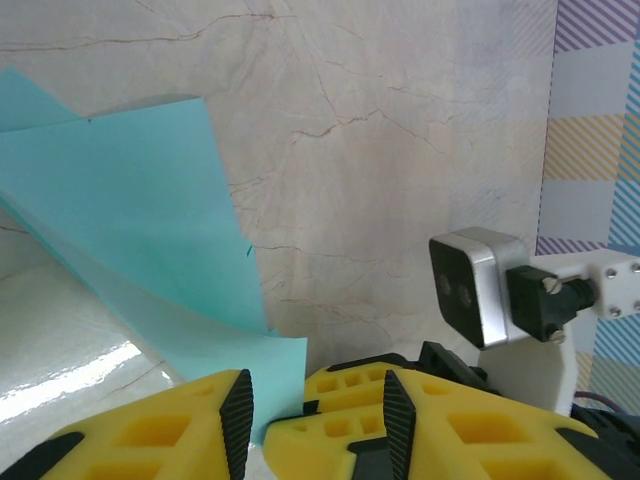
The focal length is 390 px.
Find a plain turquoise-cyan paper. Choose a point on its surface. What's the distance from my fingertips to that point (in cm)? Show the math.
Where the fingertips would meet: at (317, 389), depth: about 9.3 cm
Plain turquoise-cyan paper: at (121, 192), depth: about 11.8 cm
Forward = object depth - fingertip depth = 11.8 - 9.3 = 2.5 cm
Right of the fingertips: about -5.9 cm
Down from the fingertips: about -5.0 cm
Total distance = sqrt(forward^2 + right^2 + down^2) = sqrt(2.5^2 + (-5.9)^2 + (-5.0)^2) = 8.1 cm
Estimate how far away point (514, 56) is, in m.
0.376
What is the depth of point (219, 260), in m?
0.148
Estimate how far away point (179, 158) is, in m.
0.130
